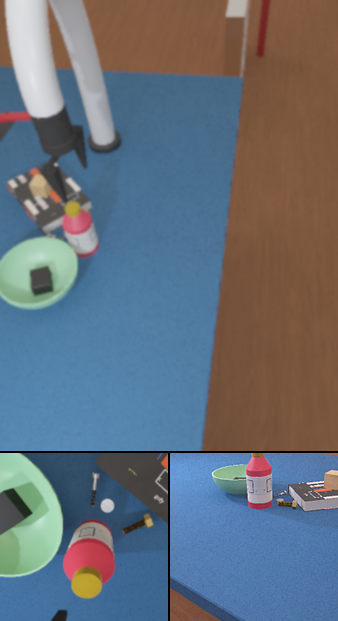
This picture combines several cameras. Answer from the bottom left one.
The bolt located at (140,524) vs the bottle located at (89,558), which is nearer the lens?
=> bottle
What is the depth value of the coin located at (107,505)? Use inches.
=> 11.1
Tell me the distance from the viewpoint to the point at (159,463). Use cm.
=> 23.4
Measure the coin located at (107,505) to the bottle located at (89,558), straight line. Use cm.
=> 11.5
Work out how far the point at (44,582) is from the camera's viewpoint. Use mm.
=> 344
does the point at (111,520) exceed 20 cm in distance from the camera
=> Yes.
